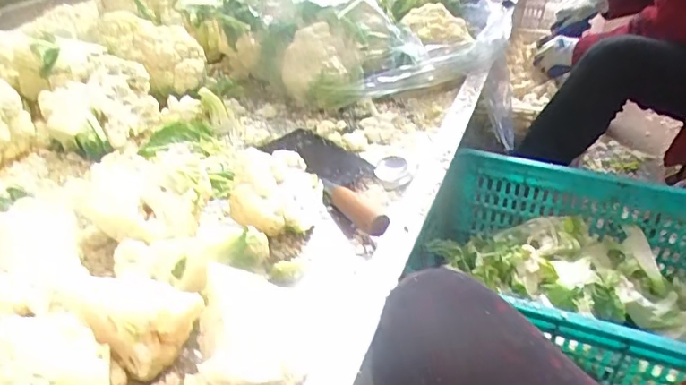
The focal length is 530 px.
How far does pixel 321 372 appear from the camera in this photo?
0.429m

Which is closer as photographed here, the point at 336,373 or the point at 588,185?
the point at 336,373

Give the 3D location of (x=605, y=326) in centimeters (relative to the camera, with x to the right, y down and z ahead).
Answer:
(30.7, 15.6, 61.8)

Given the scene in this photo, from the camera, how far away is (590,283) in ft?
2.631

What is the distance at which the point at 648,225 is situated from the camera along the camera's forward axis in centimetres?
88.2

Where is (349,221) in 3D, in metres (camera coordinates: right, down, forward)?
(0.008, 0.036, 0.647)

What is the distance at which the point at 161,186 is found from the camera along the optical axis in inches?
23.00

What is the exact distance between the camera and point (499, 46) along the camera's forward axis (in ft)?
3.053

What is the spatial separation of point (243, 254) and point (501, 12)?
2.381ft

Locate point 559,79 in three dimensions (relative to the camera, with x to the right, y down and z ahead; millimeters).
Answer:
(498, -261, 1221)

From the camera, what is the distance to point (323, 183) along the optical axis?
0.691 meters

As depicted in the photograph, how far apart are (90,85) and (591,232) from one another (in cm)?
83.7

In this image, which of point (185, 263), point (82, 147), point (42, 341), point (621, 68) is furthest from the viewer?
point (621, 68)

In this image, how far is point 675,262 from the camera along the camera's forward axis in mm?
894

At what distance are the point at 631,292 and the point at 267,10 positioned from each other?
74.8 centimetres

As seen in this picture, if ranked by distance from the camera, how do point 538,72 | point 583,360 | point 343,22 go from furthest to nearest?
point 538,72 > point 343,22 > point 583,360

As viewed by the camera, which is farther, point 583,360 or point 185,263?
point 583,360

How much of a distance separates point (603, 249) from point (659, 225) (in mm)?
96

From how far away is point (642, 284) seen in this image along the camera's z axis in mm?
844

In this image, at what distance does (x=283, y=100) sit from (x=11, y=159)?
0.414 m

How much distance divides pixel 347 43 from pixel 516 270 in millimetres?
436

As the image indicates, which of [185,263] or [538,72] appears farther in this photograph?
[538,72]

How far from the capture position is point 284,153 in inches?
25.36
